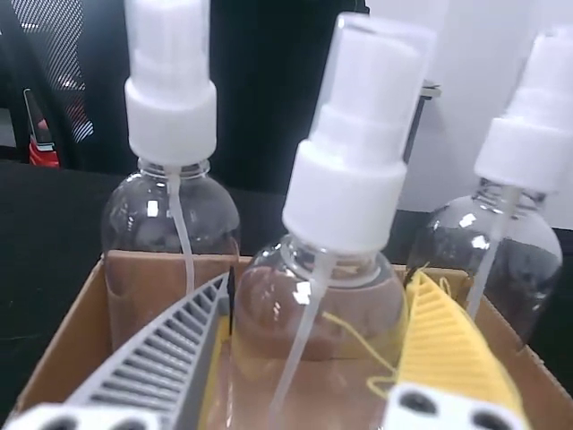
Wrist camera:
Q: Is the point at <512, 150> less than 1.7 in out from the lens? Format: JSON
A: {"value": false}
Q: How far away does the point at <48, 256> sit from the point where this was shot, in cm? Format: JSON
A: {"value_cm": 25.8}
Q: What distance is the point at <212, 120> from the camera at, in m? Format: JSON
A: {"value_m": 0.116}
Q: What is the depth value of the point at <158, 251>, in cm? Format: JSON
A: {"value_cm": 12.1}
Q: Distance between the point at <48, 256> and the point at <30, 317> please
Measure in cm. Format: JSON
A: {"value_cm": 5.5}
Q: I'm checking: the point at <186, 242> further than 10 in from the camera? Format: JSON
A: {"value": false}
